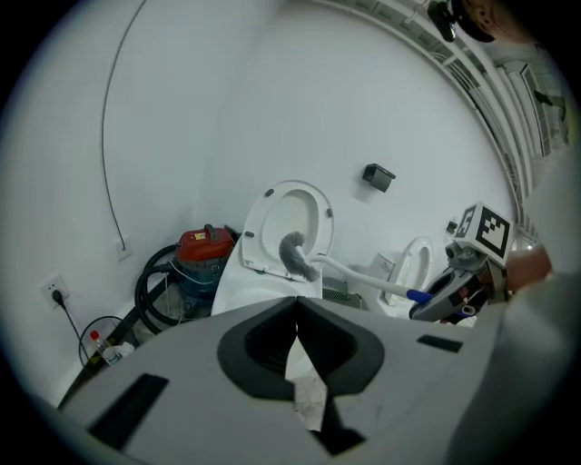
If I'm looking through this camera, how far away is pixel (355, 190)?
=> 85.8 cm.
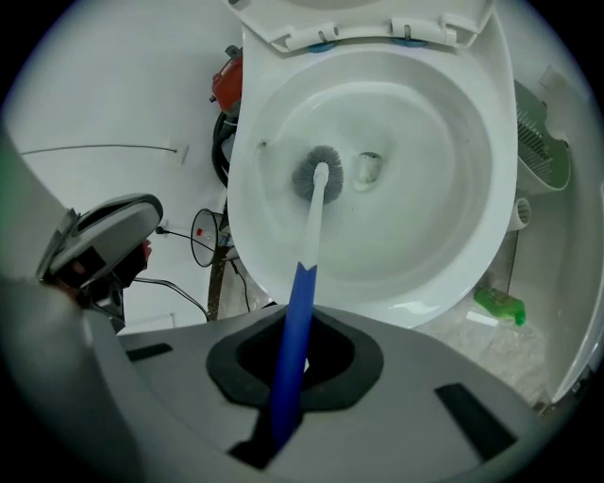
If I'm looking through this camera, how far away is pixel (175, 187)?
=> 47.9 cm.
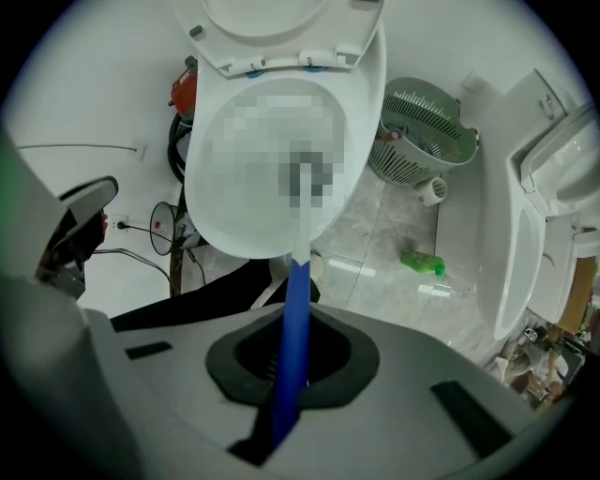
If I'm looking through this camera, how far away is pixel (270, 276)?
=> 69.2 cm.
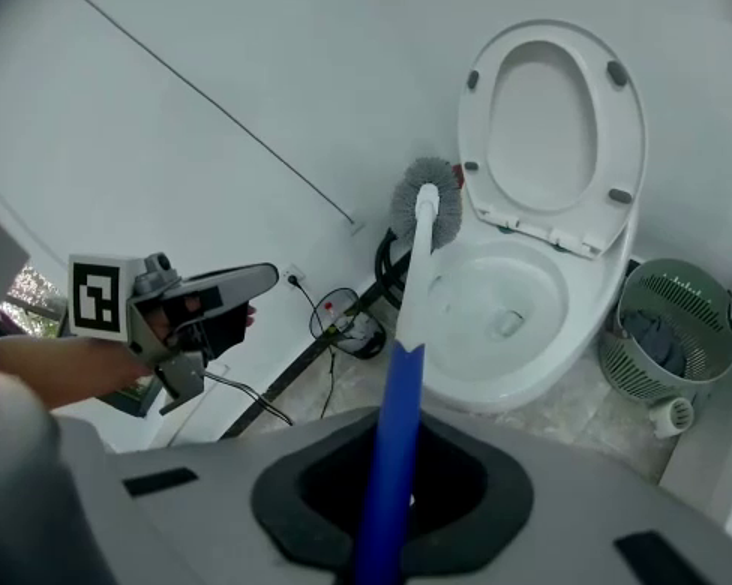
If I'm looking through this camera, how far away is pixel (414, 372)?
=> 9.8 cm.
